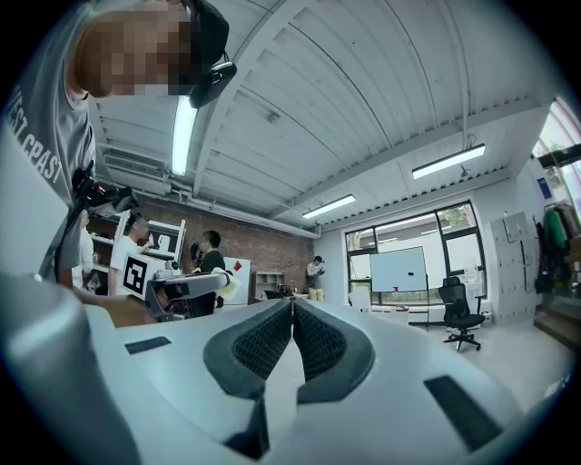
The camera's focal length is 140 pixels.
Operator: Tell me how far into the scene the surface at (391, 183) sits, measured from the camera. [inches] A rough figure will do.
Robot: Looks like 89 in.
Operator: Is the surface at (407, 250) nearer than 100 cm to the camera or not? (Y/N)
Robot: N
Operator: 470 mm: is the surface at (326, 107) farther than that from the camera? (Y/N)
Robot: Y
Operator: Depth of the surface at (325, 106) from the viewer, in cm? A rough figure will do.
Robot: Depth: 116 cm.
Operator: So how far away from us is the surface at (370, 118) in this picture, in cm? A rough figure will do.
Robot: Depth: 120 cm.
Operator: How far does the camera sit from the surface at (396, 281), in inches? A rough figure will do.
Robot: 81 in.
